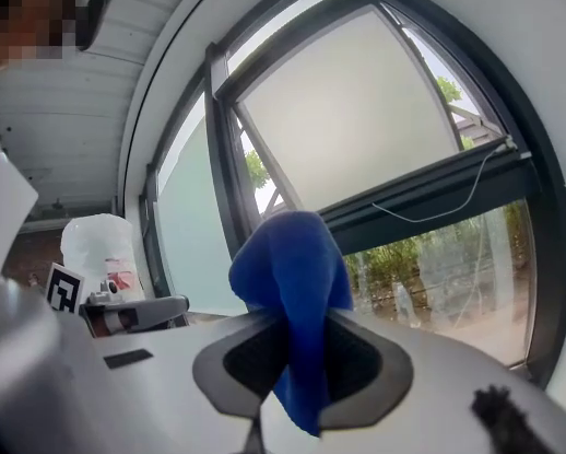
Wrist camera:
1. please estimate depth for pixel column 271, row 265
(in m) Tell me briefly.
0.102m from the camera.
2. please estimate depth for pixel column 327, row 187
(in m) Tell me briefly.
0.664m from the camera.
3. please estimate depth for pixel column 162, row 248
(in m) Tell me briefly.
1.724m from the camera.
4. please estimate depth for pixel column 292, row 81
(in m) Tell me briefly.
0.594m from the camera.
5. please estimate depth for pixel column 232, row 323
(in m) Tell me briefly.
0.078m from the camera.
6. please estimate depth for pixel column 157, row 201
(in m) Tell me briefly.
1.737m from the camera.
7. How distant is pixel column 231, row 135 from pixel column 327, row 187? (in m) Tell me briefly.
It comes to 0.486m.
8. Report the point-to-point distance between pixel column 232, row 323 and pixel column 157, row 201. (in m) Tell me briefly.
2.230m
